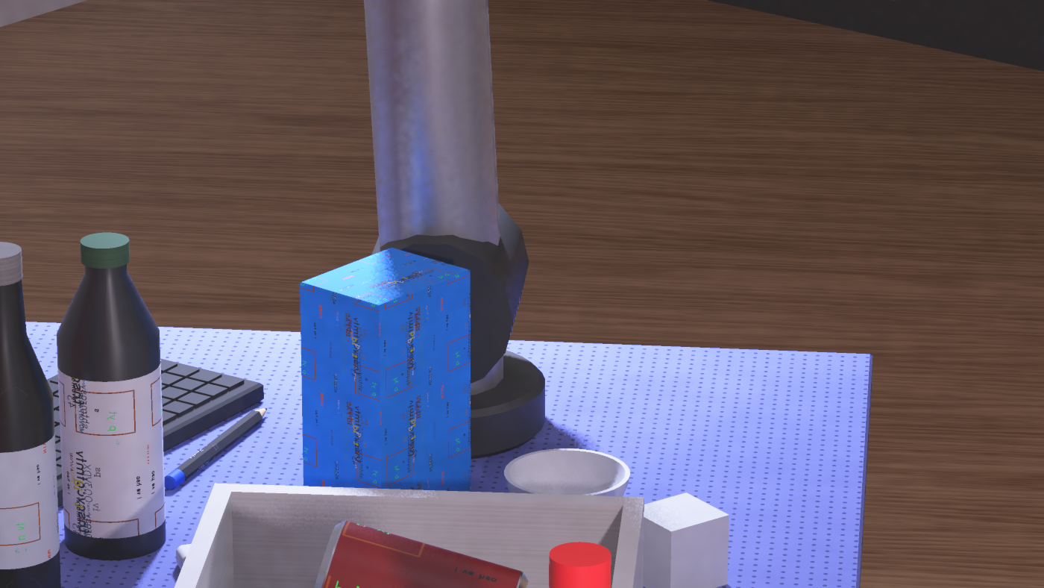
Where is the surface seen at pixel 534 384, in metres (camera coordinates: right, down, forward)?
(0.008, 0.061, 2.695)

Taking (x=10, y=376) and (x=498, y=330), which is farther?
(x=498, y=330)

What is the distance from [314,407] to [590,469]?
0.609ft

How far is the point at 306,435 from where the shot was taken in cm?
257.2

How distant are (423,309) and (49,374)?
1.266 feet

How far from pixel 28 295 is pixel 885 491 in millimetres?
1220

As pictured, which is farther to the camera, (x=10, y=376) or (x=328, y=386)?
(x=328, y=386)

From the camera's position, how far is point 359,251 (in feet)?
17.39

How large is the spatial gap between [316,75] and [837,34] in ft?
2.73

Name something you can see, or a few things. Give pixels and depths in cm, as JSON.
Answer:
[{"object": "pencil", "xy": [213, 449], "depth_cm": 265.8}, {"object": "bowl", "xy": [567, 473], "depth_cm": 260.1}]

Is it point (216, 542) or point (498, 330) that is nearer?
point (216, 542)

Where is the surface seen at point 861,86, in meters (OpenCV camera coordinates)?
(0.507, -0.309, 5.995)

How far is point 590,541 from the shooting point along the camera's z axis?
7.912 feet

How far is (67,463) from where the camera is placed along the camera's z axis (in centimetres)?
249.9

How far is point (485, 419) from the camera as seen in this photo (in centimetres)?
265.3

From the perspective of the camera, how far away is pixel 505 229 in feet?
8.86

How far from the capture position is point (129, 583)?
2.48 metres

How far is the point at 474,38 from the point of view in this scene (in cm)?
260.3
